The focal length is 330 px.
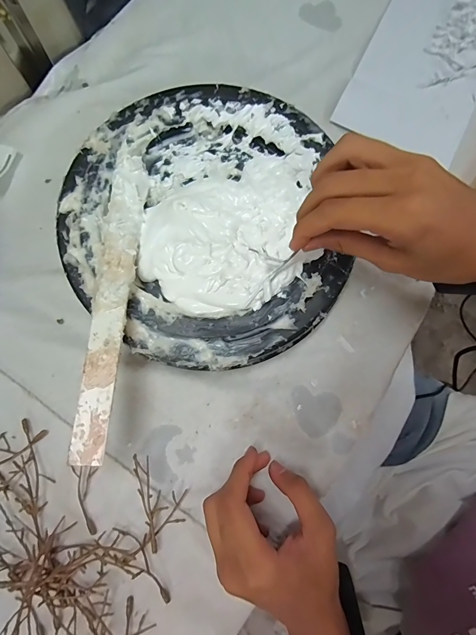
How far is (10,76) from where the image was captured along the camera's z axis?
36.7 cm

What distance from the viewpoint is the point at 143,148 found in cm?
32.7

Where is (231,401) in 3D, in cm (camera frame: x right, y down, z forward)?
(-0.6, 7.9, 31.0)

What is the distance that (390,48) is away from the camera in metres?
0.403

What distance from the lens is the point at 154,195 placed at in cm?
32.4

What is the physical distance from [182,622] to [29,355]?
273 mm

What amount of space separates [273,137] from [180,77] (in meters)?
0.164

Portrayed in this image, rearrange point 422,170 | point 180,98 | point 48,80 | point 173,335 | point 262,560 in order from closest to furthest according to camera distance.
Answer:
1. point 422,170
2. point 262,560
3. point 173,335
4. point 180,98
5. point 48,80

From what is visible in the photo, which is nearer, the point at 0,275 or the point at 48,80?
the point at 0,275

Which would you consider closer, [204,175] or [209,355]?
[209,355]

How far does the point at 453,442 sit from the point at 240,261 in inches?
12.68

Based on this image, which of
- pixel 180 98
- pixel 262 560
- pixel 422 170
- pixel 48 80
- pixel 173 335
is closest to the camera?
pixel 422 170

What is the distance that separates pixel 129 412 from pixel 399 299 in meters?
0.284

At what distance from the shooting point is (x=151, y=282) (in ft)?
1.010

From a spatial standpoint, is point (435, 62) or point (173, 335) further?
point (435, 62)

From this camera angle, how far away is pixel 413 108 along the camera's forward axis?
15.18 inches

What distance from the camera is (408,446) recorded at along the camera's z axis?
1.219ft

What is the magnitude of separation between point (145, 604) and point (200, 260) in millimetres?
301

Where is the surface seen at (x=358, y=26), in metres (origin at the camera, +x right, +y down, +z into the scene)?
(0.149, -0.361, 0.411)

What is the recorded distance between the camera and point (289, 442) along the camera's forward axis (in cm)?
30.4

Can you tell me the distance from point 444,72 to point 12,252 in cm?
53.0

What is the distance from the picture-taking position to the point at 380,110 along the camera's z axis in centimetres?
38.6

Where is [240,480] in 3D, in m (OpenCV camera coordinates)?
(0.002, 0.125, 0.255)
